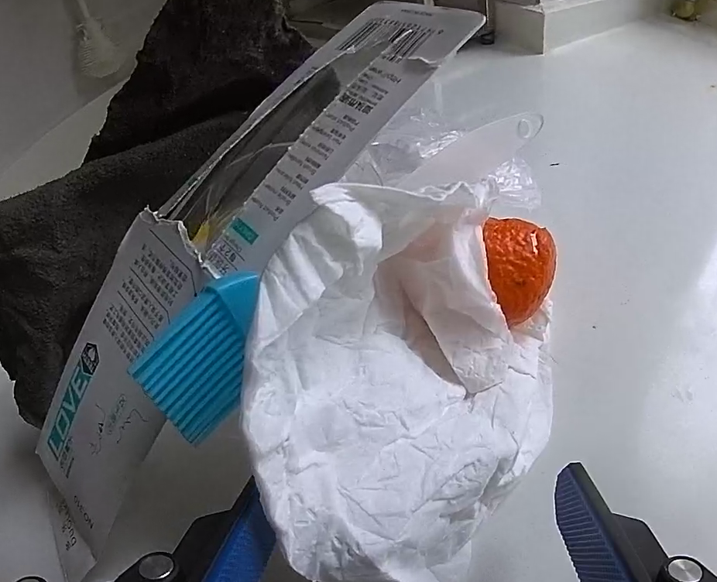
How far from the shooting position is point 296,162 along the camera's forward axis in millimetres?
124

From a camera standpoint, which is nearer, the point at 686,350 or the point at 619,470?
the point at 619,470

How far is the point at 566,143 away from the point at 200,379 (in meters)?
0.24

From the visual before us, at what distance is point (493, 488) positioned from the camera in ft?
0.39

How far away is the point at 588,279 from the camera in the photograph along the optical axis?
0.18 m

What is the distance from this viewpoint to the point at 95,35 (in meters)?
0.34

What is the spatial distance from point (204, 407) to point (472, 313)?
77mm

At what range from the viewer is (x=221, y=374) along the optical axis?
10.8 cm

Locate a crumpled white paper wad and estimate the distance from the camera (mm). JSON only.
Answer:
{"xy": [392, 422], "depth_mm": 114}

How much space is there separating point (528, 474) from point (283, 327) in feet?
0.31

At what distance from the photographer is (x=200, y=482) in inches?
6.11

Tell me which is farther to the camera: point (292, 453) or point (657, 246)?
point (657, 246)

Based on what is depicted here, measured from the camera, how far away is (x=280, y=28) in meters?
0.13

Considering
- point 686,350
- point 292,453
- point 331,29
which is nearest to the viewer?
point 292,453

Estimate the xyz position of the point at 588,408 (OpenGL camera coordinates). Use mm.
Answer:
(78, -39, -145)

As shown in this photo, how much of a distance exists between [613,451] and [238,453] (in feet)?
0.43

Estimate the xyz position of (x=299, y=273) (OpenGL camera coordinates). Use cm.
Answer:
(-1.2, 0.4, -9.5)

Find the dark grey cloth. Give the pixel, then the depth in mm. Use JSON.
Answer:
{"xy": [105, 197], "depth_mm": 132}

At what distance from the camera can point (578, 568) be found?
0.272 ft
